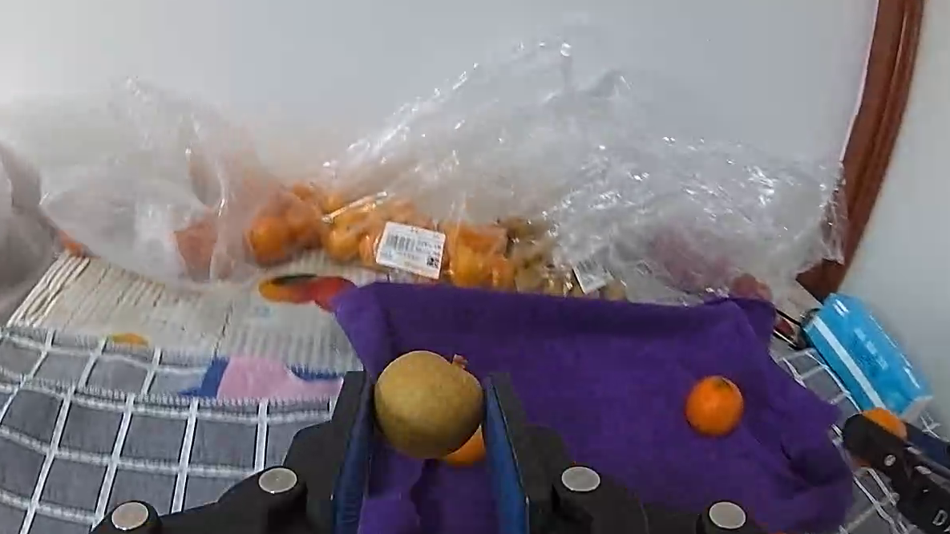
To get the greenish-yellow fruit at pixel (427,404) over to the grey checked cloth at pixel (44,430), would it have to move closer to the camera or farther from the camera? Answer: Farther
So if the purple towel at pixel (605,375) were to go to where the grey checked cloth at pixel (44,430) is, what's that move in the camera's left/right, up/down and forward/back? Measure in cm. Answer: 35.1 cm left; 1.3 cm down; 13.1 cm back
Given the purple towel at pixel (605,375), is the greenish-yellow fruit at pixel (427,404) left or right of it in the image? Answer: Left
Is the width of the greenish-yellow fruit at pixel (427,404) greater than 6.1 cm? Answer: No
